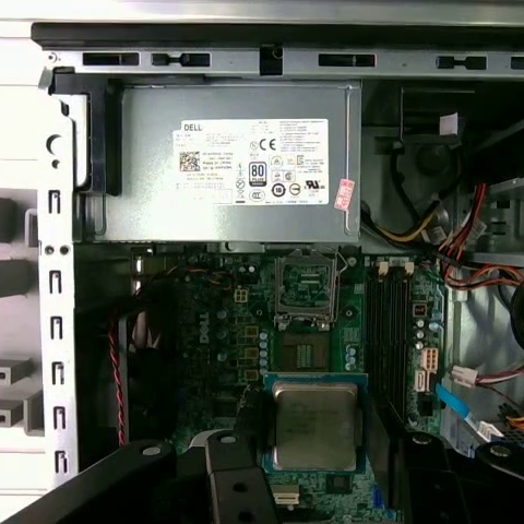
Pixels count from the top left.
the grey power supply box aperture needed: 7.9 centimetres
approx. length of the grey power supply box: 11.9 centimetres
